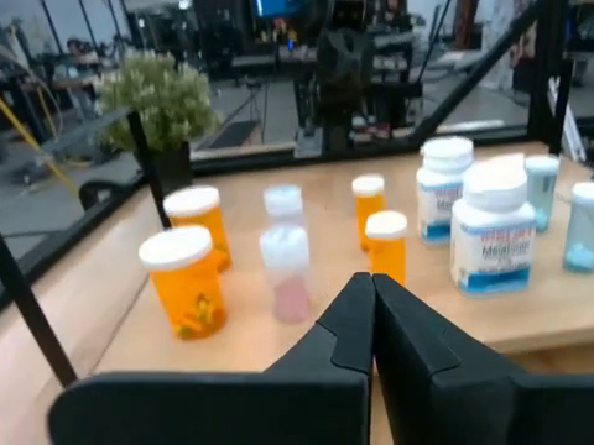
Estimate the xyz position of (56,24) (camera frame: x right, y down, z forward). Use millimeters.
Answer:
(-2492, -2068, 4375)

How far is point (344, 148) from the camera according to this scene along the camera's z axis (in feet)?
2.399

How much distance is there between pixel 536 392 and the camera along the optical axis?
0.033 meters

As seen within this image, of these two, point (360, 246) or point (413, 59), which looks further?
point (413, 59)

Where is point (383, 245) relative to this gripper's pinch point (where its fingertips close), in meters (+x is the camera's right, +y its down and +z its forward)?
(0.037, -0.005, 0.148)

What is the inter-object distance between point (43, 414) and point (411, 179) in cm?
51.7

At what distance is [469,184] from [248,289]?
18.5cm

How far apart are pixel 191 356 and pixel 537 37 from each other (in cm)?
70.9

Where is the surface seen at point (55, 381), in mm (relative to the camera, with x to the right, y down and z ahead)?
(-191, 126, 331)

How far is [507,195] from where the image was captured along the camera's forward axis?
23.5cm

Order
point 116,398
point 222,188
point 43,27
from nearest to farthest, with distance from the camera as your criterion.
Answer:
point 116,398 → point 222,188 → point 43,27

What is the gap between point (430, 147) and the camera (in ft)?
1.049

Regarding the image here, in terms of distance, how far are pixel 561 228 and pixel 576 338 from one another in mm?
137

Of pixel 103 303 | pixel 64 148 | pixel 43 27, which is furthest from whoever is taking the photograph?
pixel 43 27

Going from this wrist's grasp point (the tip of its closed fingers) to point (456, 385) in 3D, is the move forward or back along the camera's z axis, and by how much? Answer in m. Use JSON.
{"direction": "back", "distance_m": 0.059}

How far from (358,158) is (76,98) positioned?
4962 millimetres

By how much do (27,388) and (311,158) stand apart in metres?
0.530

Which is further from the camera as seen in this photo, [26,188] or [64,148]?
[26,188]

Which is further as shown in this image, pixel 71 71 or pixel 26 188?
pixel 71 71

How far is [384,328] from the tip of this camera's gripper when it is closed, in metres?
0.026

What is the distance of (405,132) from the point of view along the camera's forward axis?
2.512 ft

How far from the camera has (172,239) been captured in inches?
10.71

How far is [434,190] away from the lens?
0.315 meters

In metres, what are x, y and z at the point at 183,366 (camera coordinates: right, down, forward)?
(-0.071, 0.091, 0.258)

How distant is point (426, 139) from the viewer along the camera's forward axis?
71.5 centimetres

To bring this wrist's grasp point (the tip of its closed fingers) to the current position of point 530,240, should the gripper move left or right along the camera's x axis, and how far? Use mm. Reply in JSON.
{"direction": "right", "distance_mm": 134}

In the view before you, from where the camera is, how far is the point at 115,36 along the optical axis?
454.4cm
